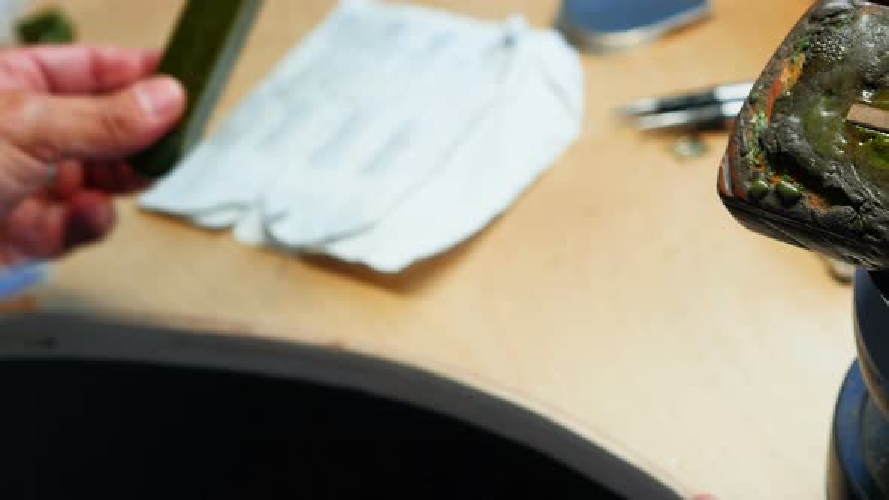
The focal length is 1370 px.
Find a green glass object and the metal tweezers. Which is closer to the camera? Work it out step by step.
Green glass object: at (47, 27), depth: about 80.8 cm
Metal tweezers: at (689, 109), depth: about 70.1 cm
Depths: 70.1 < 80.8
Answer: metal tweezers
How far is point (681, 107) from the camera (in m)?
0.703
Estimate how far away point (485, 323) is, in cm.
64.7
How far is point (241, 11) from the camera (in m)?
0.649
